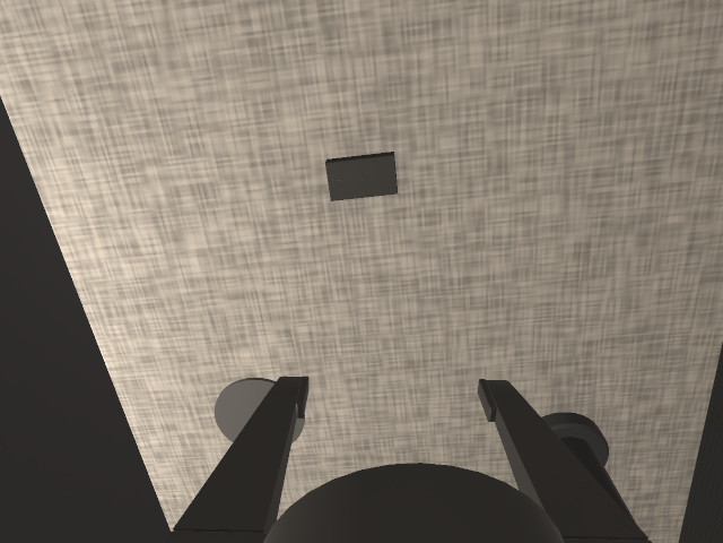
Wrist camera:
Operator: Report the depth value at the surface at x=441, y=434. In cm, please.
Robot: About 50.9 centimetres.
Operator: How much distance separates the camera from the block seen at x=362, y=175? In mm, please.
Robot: Its depth is about 382 millimetres.
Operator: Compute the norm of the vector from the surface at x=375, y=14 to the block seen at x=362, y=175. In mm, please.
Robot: roughly 119 millimetres
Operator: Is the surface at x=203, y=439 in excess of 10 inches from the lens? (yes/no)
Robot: Yes.
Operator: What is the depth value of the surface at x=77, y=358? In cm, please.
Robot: Looks like 160.5 centimetres.
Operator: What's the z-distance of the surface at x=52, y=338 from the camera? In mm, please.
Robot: 1577 millimetres or so.
